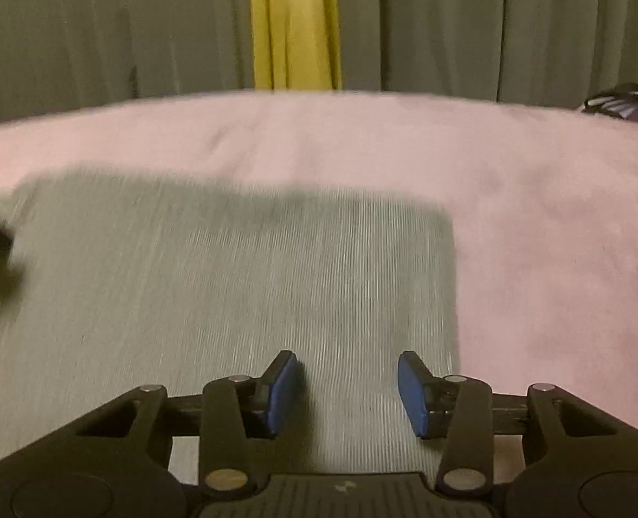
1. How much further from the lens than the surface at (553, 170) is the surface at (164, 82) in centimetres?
About 89.9 centimetres
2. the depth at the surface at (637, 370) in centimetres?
About 16.1 centimetres
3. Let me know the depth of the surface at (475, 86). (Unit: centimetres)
About 110.9 centimetres
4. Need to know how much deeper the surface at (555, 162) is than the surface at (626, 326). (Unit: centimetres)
About 13.1 centimetres
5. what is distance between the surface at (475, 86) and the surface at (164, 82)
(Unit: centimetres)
About 100.2 centimetres
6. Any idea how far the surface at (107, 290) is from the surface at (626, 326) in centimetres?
About 28.8 centimetres
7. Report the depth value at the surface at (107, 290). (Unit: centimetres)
About 19.2 centimetres
